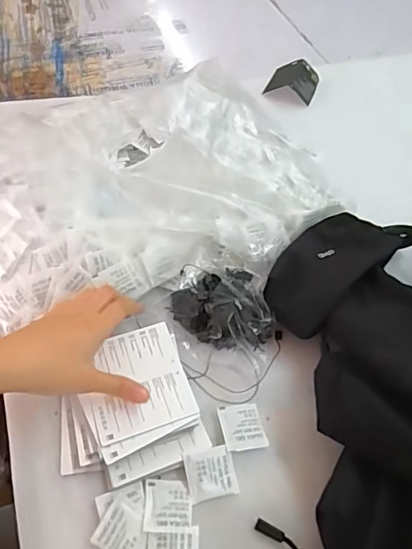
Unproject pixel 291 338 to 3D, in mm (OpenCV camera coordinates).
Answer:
(91, 67, 526)

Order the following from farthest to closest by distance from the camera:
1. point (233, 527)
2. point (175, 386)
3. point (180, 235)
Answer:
point (180, 235) → point (175, 386) → point (233, 527)

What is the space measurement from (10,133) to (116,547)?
47.9 cm

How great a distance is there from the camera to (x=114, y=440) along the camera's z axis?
42.6 centimetres

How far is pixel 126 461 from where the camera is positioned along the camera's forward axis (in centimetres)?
42.7

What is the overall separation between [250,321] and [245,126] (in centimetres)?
31.7

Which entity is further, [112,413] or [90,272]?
[90,272]

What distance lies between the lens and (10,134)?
0.599 metres

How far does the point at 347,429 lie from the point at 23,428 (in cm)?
28.6

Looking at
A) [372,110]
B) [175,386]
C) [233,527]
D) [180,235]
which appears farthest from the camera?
[372,110]

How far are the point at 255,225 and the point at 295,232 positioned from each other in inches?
1.98

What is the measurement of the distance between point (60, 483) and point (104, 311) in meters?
0.149

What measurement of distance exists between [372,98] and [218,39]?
437 millimetres

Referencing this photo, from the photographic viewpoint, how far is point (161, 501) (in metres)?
0.416

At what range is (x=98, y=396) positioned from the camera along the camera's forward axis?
1.474ft

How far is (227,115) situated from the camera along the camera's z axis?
2.242 feet

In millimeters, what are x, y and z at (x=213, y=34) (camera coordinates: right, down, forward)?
(16, -547, 1075)

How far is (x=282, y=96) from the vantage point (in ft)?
2.632

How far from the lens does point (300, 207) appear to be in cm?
58.8

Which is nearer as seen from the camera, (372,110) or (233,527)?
(233,527)

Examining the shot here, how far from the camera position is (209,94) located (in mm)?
693

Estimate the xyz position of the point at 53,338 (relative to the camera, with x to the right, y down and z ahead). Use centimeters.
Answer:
(-12.5, 5.2, 40.1)

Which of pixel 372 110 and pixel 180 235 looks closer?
pixel 180 235
